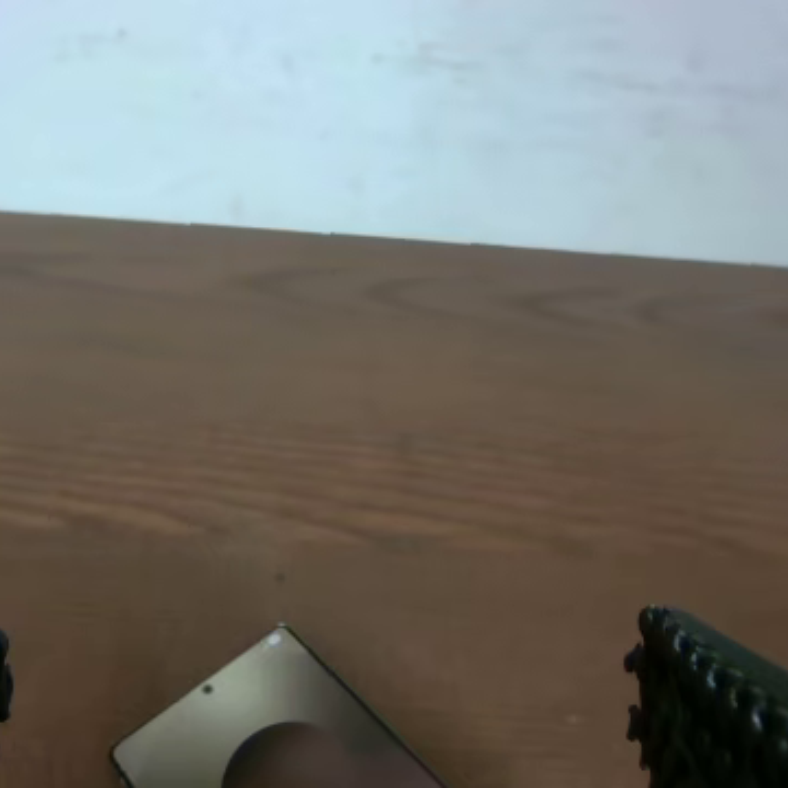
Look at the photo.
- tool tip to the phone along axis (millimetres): 97
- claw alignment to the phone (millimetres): left by 21, down by 135
